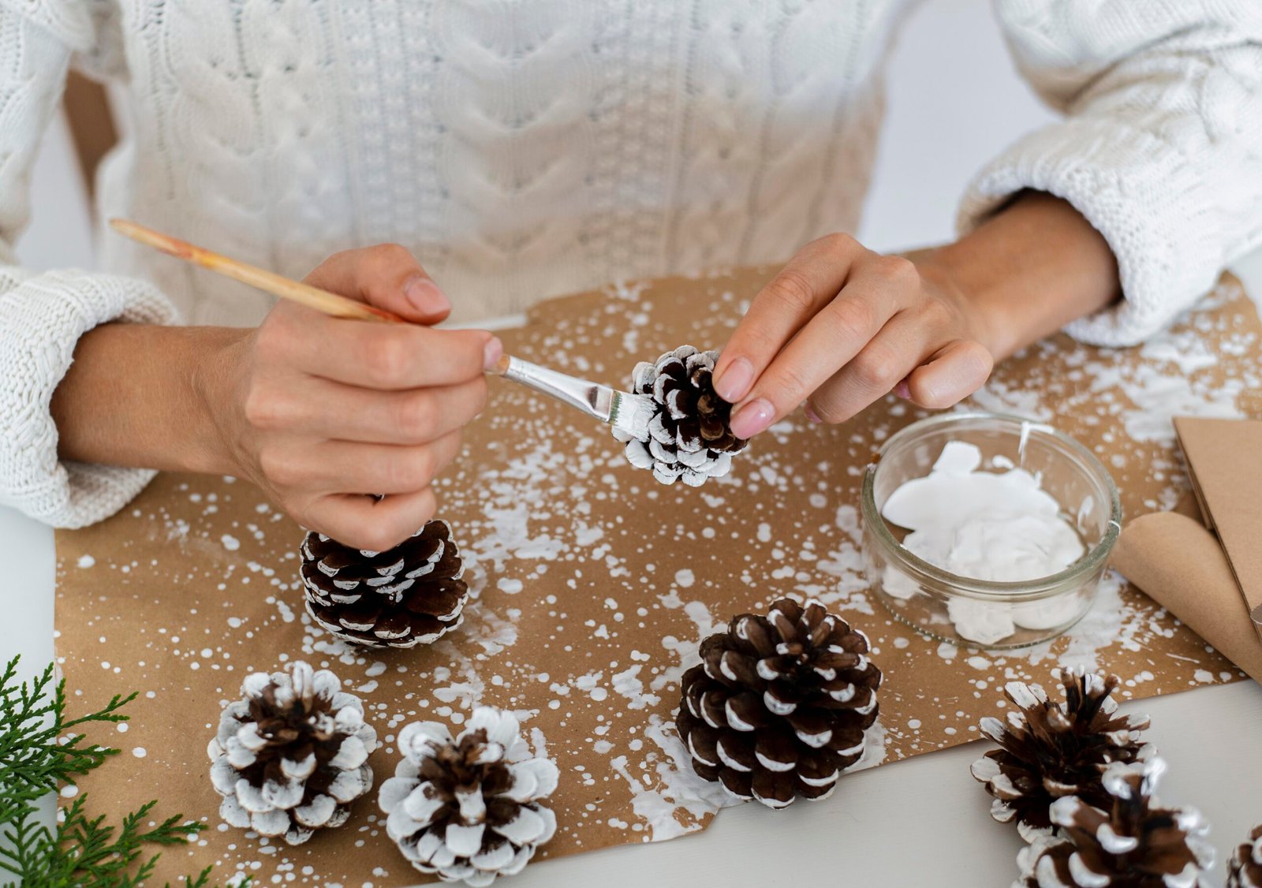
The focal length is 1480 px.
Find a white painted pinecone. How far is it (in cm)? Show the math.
Position in the image: (292, 753)
Opposite edges: (256, 831), (328, 671)
Apparent size = √((328 − 256)² + (831 − 671)²) = 175 px
Actual size ≈ 5.1 cm
Distance from the camera = focal length × actual size ÷ apparent size = 1480 × 5.1 ÷ 175 = 43.1 cm
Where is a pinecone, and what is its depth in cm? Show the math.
Position in the image: (780, 704)
Opposite edges: (712, 780), (849, 626)
Apparent size = √((849 − 712)² + (780 − 626)²) = 206 px
Actual size ≈ 6.1 cm
Distance from the camera = focal length × actual size ÷ apparent size = 1480 × 6.1 ÷ 206 = 43.8 cm
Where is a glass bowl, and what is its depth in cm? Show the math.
Position in the image: (976, 597)
Opposite edges: (864, 561), (1120, 506)
Apparent size = √((1120 − 864)² + (561 − 506)²) = 262 px
Actual size ≈ 9.0 cm
Distance from the camera = focal length × actual size ÷ apparent size = 1480 × 9.0 ÷ 262 = 50.8 cm
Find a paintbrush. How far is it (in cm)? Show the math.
Position in the image: (341, 307)
Opposite edges: (110, 223), (647, 420)
Apparent size = √((647 − 110)² + (420 − 223)²) = 572 px
Actual size ≈ 18.2 cm
Distance from the camera = focal length × actual size ÷ apparent size = 1480 × 18.2 ÷ 572 = 47.1 cm
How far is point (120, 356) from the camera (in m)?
0.539
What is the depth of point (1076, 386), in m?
0.609
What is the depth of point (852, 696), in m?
0.434
